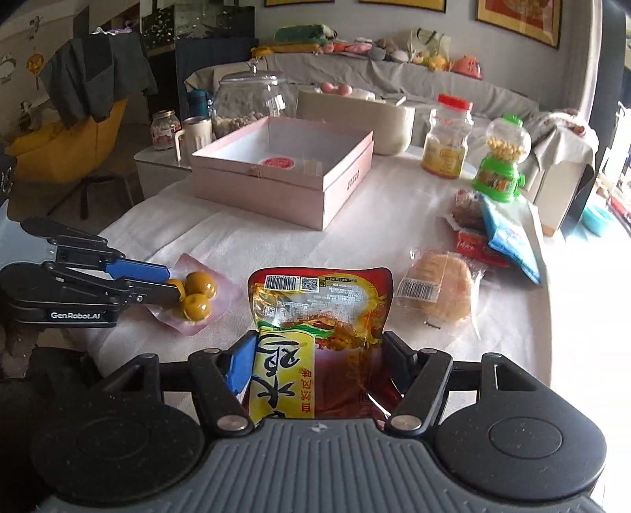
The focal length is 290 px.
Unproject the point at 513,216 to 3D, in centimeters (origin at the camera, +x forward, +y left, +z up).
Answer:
(39.4, -31.4, 8.0)

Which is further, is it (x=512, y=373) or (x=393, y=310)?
(x=393, y=310)

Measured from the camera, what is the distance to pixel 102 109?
37.37 inches

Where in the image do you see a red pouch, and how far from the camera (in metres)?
(320, 308), 0.140 metres

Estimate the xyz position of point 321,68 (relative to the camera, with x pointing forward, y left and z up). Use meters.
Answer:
(1.952, -0.019, 1.567)

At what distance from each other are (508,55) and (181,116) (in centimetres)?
250.8

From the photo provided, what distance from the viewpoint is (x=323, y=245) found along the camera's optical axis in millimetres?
316

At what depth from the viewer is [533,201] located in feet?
4.312

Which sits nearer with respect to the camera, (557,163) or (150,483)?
(150,483)

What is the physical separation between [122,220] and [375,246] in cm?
34.0

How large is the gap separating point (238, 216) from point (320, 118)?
0.306 m

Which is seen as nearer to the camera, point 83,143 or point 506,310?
point 506,310

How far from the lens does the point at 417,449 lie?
0.047 meters

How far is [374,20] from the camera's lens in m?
1.695

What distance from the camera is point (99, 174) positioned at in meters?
1.456

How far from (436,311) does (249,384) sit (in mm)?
169

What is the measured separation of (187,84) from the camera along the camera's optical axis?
1.723 metres

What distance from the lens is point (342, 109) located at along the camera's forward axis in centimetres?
49.6

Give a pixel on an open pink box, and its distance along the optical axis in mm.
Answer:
[347,174], 353 mm

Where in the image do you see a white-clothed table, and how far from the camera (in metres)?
(276,237), 0.324 metres
